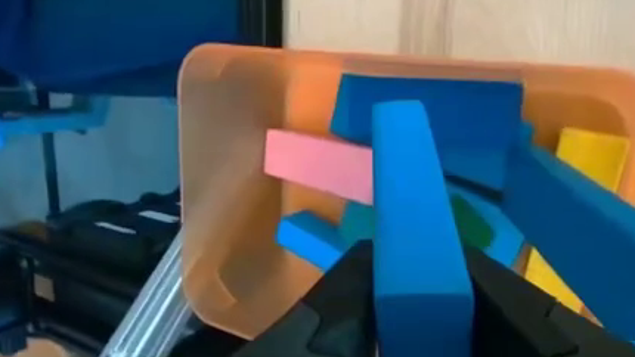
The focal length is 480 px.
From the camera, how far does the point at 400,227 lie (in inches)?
3.48

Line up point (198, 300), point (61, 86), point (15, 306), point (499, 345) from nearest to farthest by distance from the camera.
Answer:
point (499, 345) → point (198, 300) → point (15, 306) → point (61, 86)

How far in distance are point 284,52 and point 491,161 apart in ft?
0.309

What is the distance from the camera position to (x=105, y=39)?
681mm

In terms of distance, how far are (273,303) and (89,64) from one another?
1.988 feet

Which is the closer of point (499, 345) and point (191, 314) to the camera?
point (499, 345)

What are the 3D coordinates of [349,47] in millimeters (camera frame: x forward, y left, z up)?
(237, -16, 65)

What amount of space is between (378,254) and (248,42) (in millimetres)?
206

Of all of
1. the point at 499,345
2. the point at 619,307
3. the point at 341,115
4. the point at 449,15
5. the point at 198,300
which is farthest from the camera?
the point at 198,300

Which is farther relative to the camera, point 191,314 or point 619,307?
point 191,314

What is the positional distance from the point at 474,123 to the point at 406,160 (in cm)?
7.0

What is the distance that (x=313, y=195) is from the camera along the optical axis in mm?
260

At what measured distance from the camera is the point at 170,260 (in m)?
0.239

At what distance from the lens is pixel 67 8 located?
0.675 m

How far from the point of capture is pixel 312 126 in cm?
25.4

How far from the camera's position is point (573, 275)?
0.133 m

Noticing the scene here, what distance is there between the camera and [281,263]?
26.9cm

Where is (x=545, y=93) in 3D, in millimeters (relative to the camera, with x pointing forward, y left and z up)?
(189, -95, 35)

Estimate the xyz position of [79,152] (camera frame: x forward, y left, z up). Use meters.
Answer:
(1.787, 0.834, 0.091)

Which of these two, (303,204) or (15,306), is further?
(15,306)

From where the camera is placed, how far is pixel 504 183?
7.14 inches

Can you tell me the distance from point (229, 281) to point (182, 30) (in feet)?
1.584

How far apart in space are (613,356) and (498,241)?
143 mm
